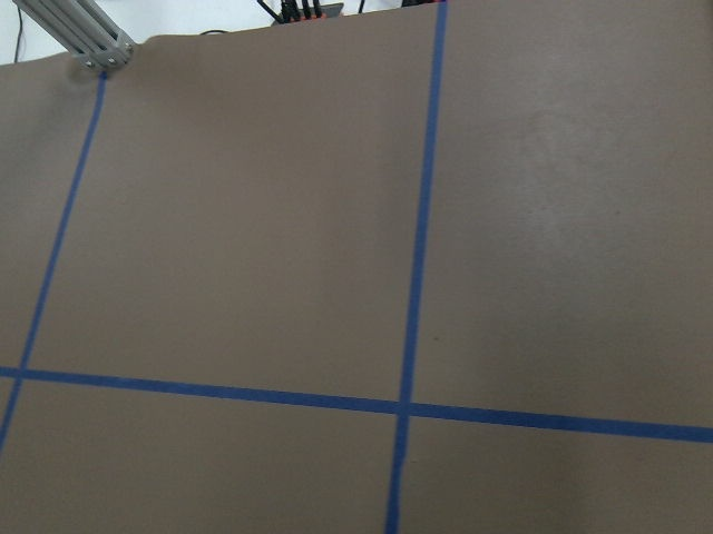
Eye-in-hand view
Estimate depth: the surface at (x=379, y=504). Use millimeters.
about 382mm
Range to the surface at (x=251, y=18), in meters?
about 0.707m
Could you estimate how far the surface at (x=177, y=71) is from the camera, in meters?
about 0.565m
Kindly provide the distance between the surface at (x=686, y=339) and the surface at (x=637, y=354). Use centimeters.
about 3.5cm
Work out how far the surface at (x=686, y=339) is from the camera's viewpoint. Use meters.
about 0.368m
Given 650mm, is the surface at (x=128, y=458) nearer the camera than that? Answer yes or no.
yes
